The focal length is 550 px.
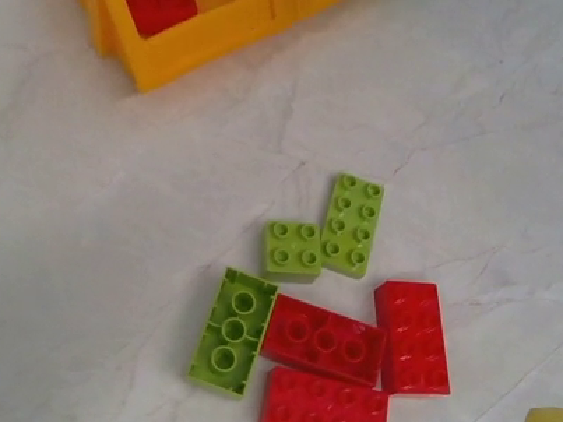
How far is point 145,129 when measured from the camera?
0.348 m

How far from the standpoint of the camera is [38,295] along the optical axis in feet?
0.948

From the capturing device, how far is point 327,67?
1.323ft

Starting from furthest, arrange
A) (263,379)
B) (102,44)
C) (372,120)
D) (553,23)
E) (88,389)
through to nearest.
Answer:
(553,23)
(372,120)
(102,44)
(263,379)
(88,389)

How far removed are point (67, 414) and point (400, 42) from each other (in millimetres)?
346

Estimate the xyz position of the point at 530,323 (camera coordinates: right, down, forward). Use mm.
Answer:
(156, 71, 353)

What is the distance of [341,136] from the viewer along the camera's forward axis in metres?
0.380

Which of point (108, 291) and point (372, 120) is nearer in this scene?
point (108, 291)

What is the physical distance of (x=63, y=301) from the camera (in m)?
0.291

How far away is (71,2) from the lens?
376 millimetres

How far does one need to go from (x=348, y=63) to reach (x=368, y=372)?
0.738 ft

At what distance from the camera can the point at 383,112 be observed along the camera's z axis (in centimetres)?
39.8

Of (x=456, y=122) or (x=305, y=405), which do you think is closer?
(x=305, y=405)

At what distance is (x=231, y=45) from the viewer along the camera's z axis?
13.95 inches

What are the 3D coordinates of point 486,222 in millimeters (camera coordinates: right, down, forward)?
(137, 8, 378)

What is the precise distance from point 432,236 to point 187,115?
17.8cm

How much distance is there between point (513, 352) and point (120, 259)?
243mm

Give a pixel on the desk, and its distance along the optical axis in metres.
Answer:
[10,173], 0.314 metres

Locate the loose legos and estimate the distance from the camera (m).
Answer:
(326,327), 0.298 m
